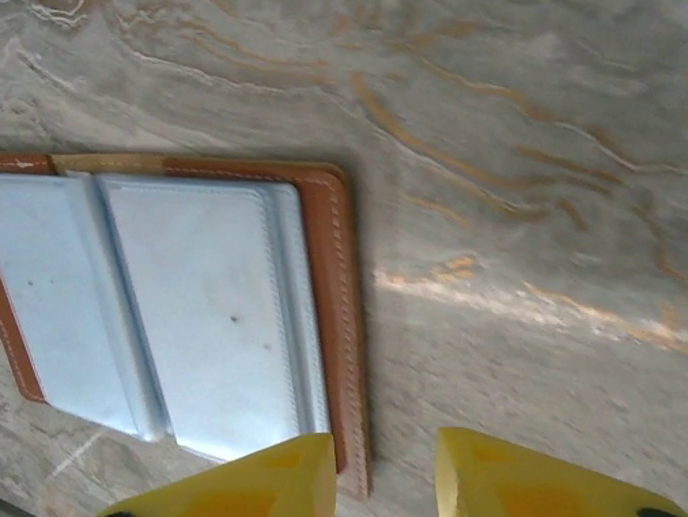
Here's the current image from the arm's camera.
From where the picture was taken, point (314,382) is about 150mm away.
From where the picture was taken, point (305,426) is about 156mm away.
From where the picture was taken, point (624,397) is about 120mm away.
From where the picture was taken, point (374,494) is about 172mm away.
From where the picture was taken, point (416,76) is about 113mm away.
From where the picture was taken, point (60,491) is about 275mm away.
